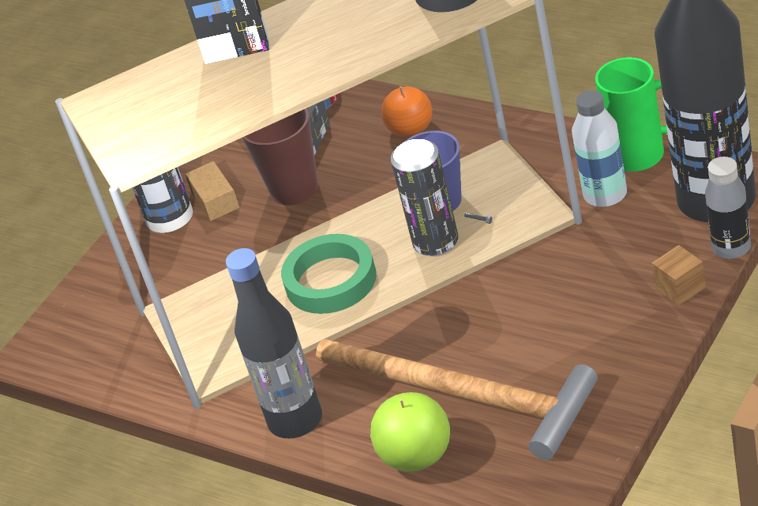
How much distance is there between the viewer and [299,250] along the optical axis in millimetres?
2196

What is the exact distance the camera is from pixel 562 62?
357.0cm

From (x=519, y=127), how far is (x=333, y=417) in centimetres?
48.6

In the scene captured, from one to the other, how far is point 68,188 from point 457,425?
1754 mm

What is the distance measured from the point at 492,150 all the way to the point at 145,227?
427mm

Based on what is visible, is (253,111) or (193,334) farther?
(193,334)

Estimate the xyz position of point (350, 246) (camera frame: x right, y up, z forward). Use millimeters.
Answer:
(-32, 8, 2183)

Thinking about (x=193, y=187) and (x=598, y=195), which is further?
(x=193, y=187)

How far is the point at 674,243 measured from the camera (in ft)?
6.97

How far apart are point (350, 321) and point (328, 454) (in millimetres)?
185

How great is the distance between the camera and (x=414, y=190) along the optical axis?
2109 millimetres

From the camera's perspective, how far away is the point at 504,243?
7.119 feet

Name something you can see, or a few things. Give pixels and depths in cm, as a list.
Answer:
- can (425, 197): 211.6 cm
- hammer (477, 389): 199.3 cm

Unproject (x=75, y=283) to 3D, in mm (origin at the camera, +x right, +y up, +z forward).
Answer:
(-358, -36, 2283)

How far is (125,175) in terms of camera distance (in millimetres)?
1898

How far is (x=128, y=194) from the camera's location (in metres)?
3.54

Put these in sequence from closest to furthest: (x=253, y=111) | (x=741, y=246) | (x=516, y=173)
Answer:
1. (x=253, y=111)
2. (x=741, y=246)
3. (x=516, y=173)

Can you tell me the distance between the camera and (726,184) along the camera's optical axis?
6.661 feet
